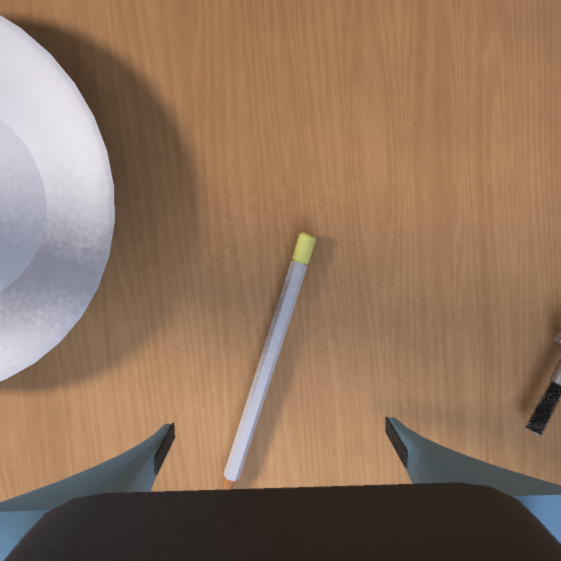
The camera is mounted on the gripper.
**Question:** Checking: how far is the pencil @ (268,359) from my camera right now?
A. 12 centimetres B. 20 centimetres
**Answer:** B

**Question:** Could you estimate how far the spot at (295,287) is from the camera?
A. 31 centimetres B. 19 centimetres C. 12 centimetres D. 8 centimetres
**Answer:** B

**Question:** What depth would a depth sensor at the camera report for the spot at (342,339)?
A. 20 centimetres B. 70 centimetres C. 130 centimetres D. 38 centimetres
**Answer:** A

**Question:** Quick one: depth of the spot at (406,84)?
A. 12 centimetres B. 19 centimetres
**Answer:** B

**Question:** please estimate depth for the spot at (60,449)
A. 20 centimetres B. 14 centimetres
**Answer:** A

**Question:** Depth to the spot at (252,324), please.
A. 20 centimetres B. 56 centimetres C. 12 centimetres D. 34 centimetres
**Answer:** A

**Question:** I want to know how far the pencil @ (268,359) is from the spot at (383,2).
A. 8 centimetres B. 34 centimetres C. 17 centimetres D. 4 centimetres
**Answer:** C

